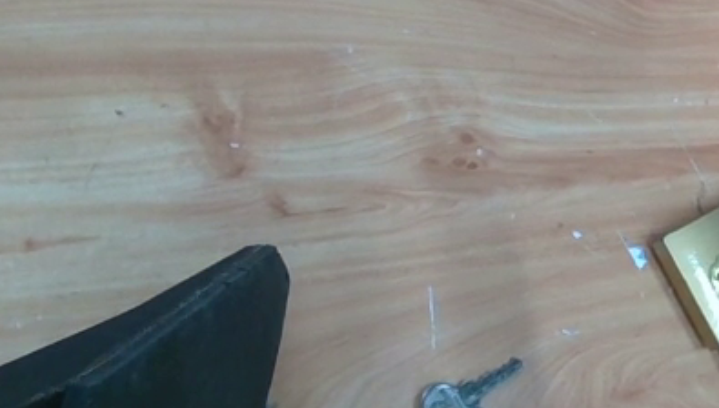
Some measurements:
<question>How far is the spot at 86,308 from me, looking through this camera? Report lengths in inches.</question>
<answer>10</answer>
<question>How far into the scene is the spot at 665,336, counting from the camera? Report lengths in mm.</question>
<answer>300</answer>
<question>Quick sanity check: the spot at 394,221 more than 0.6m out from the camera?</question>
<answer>nope</answer>
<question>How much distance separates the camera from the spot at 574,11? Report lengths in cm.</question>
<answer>34</answer>
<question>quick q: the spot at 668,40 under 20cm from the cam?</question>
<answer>nope</answer>
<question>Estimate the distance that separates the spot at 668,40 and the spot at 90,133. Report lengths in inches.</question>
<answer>10</answer>
